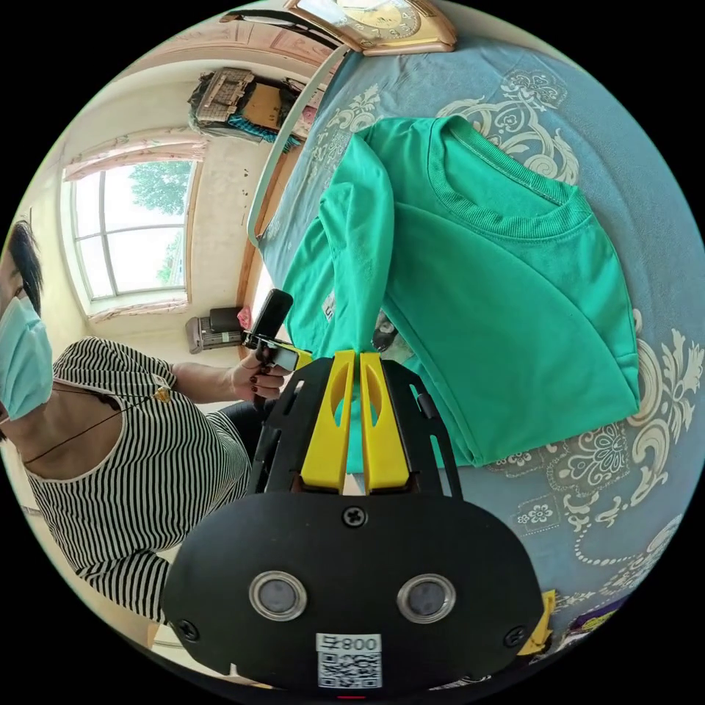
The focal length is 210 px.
3D dist the point at (432, 368) to the point at (185, 338) = 490.8 cm
Distance (the point at (223, 221), the point at (296, 255)) = 298.4 cm
range to the point at (504, 357) = 21.8 cm
